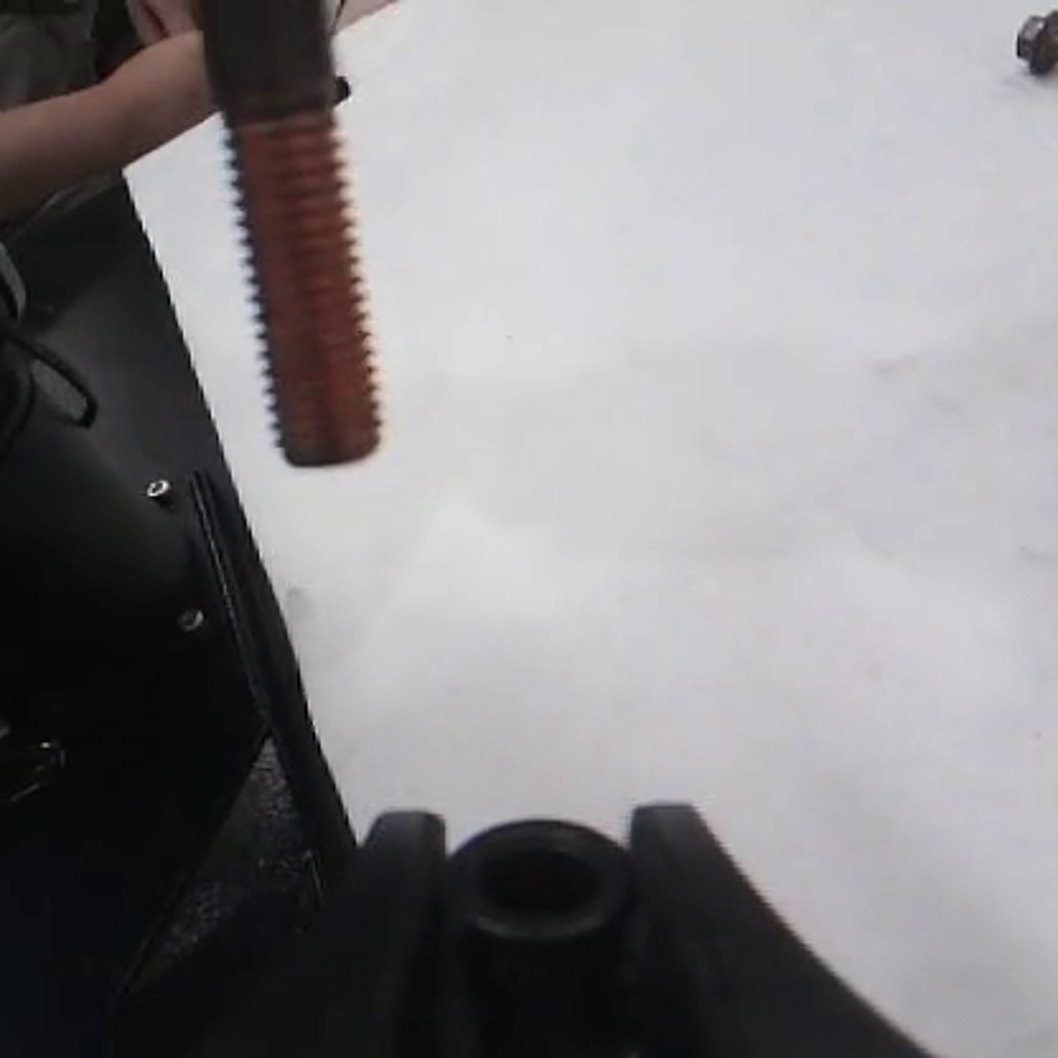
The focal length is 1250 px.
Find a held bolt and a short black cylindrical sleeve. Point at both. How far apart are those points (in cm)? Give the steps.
Held bolt: at (296, 281), depth ≈ 10.3 cm
Short black cylindrical sleeve: at (545, 1016), depth ≈ 10.5 cm
Difference across the image ≈ 6.5 cm
Depth difference = 10.5 - 10.3 = 0.2 cm
Straight-line distance = √(difference across the image² + depth difference²) = √(6.5² + 0.2²) = 6.5 cm
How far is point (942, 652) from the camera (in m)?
0.312
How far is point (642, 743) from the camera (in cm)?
32.8
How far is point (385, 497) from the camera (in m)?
0.424
